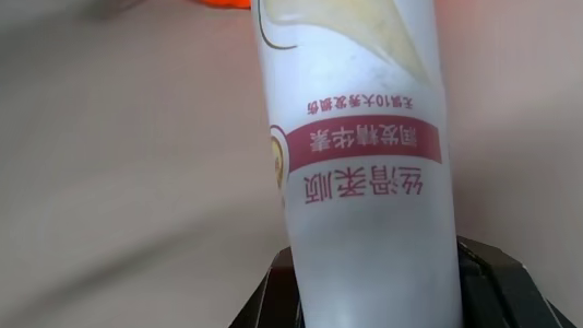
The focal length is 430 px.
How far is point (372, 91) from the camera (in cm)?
6.4
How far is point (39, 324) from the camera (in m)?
0.102
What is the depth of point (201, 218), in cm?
11.2
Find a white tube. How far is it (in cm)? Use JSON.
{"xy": [346, 15], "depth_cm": 6.4}
